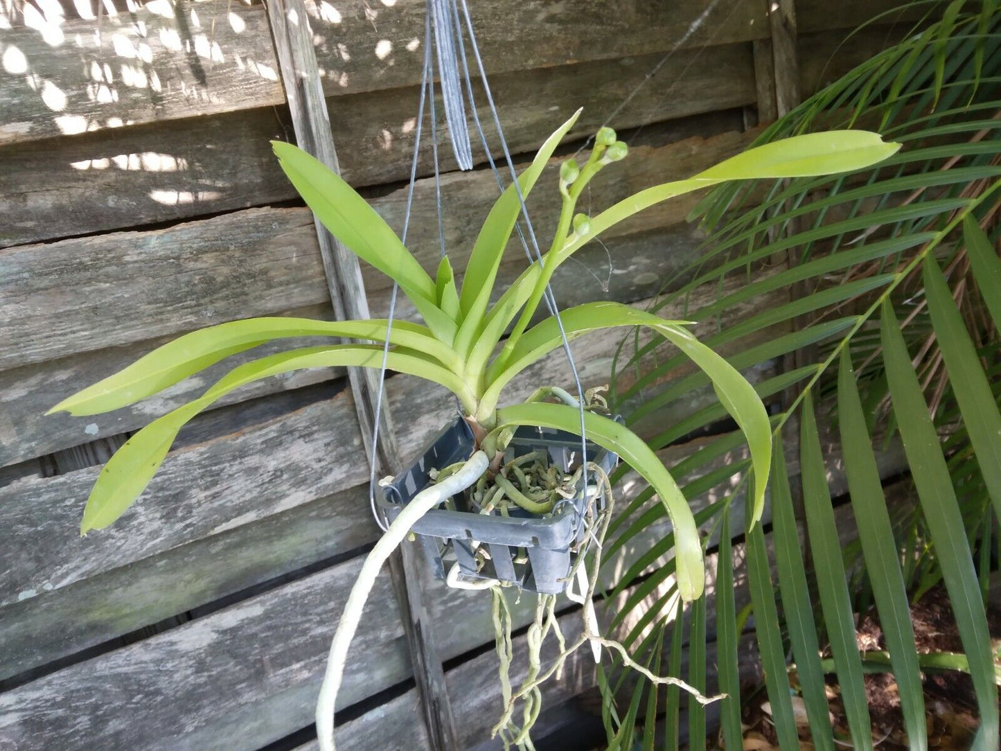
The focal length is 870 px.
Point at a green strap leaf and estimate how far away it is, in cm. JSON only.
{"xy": [228, 344], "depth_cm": 45.7}
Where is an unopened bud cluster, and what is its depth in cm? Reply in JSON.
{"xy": [594, 162], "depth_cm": 38.8}
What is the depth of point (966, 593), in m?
0.538
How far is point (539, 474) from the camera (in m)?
0.530
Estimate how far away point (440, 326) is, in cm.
47.7
